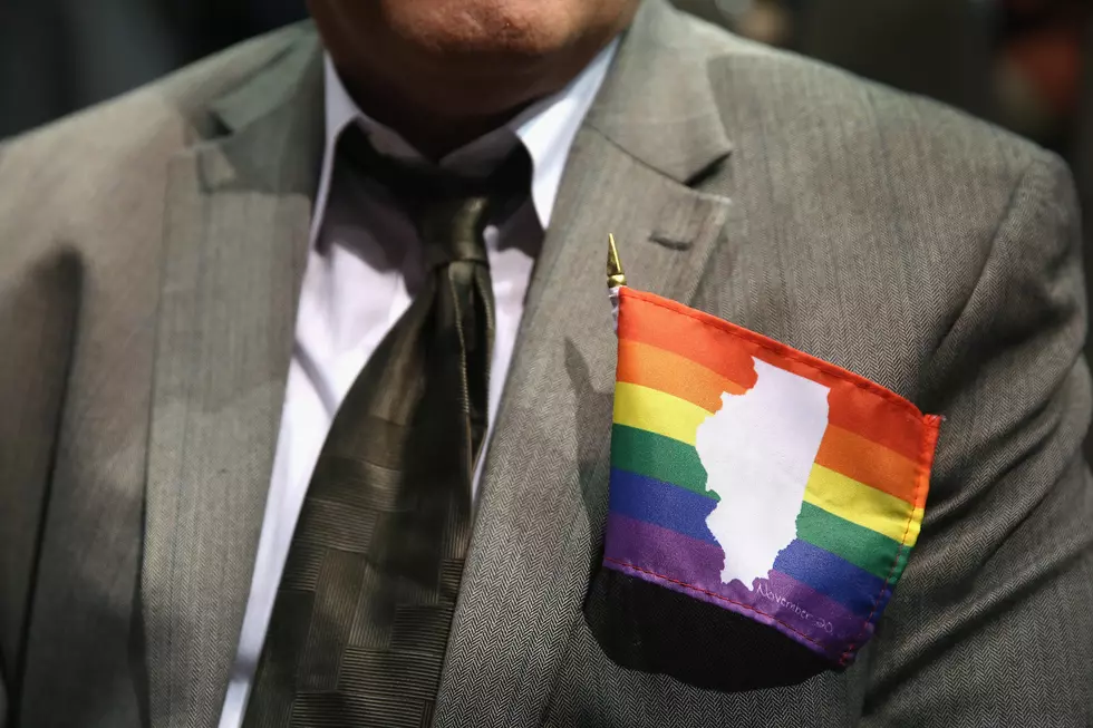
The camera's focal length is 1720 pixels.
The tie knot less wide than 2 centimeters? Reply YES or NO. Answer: NO
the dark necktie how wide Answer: 7.3 centimeters
